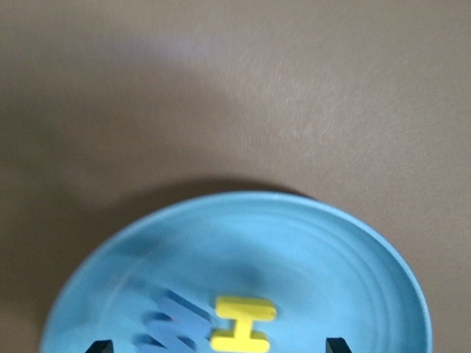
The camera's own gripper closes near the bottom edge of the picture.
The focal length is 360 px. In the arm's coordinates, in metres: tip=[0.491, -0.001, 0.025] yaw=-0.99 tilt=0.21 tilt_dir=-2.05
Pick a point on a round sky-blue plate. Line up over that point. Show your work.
Round sky-blue plate: pixel (354, 267)
Spot straight below the gripper: (218, 316)
Gap right in the picture ≈ 0.071 m
Gap up in the picture ≈ 0.023 m
Picture right, in the arm's axes = (cos(yaw), sin(yaw)) = (cos(-0.99), sin(-0.99)) = (0.549, -0.836)
Picture up, in the arm's axes = (-sin(yaw), cos(yaw)) = (0.836, 0.549)
Move = gap right × picture right + gap up × picture up = 0.071 × (0.549, -0.836) + 0.023 × (0.836, 0.549) = (0.058, -0.047) m
New position = tip + move = (0.491, -0.001) + (0.058, -0.047) = (0.549, -0.048) m
Length of the move = √(0.058² + (-0.047)²) = 0.075 m
Lined up before moving (within 0.02 m)? 0.075 ≥ 0.02, so no
